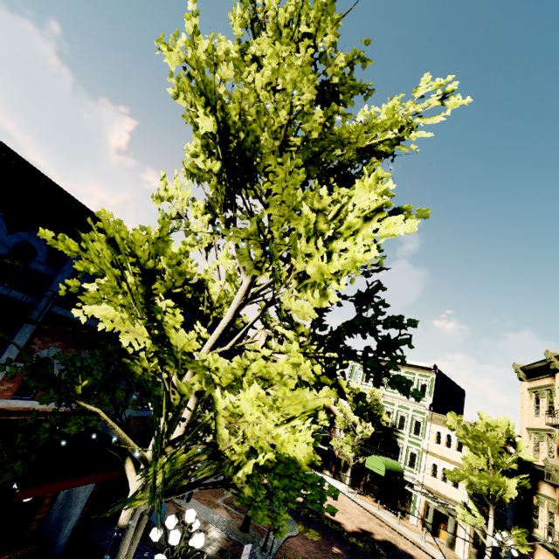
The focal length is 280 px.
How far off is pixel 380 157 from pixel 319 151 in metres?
3.14

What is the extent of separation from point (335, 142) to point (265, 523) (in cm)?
772

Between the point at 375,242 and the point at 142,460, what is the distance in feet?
24.6

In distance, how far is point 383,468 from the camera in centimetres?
2516

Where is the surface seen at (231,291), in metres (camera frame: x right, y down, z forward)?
(-1.45, 0.35, 8.34)

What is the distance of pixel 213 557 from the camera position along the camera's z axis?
11.1m

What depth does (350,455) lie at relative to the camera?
26.9m

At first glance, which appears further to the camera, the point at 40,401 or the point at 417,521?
the point at 417,521

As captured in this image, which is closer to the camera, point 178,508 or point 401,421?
point 178,508

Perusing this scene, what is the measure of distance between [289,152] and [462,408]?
133 feet

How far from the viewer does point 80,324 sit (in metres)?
8.53

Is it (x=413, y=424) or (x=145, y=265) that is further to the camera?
(x=413, y=424)

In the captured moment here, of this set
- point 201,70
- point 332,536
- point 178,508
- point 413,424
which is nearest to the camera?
point 201,70

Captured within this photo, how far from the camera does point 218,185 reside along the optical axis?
265 inches

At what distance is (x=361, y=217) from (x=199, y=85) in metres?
4.52

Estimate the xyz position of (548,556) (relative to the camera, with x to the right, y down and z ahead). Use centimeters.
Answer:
(1609, 1656, 1669)

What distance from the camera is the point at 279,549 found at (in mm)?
13570

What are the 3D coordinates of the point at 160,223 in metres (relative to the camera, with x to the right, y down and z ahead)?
(-2.20, -1.04, 5.15)

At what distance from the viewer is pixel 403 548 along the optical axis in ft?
64.0

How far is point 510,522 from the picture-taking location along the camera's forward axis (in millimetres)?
19953

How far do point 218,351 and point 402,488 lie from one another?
31.0 metres

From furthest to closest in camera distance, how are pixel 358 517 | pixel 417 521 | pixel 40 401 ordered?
pixel 417 521 > pixel 358 517 > pixel 40 401

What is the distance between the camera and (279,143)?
258 inches
